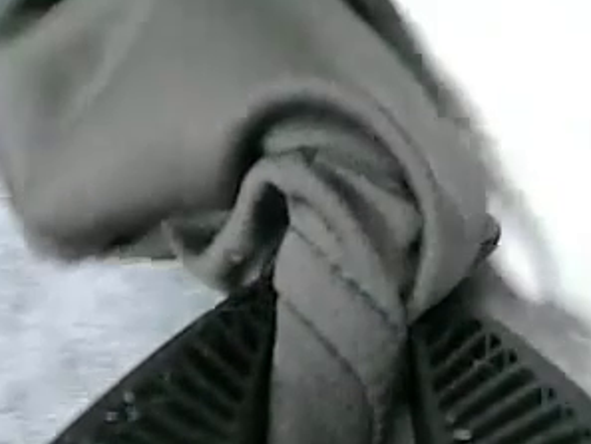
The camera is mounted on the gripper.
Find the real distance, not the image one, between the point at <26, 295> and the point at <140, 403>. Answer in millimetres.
roughly 174 millimeters
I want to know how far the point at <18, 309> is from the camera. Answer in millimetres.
270 millimeters from the camera.
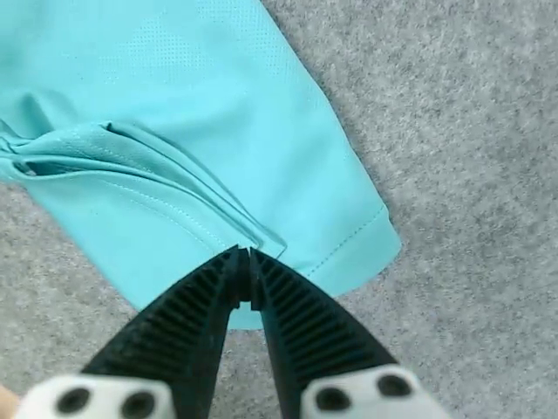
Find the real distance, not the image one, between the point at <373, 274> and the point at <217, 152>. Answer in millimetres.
roughly 103 millimeters
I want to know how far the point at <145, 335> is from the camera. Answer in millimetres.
91 millimeters from the camera.
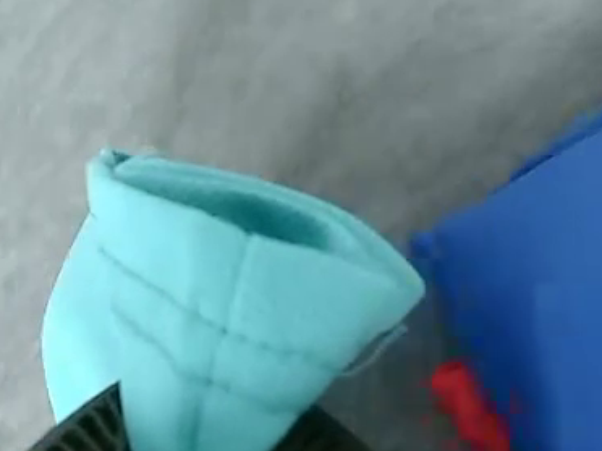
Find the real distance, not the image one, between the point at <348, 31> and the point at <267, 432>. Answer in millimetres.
roughly 175 millimeters
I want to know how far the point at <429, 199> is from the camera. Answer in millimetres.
241 millimeters from the camera.
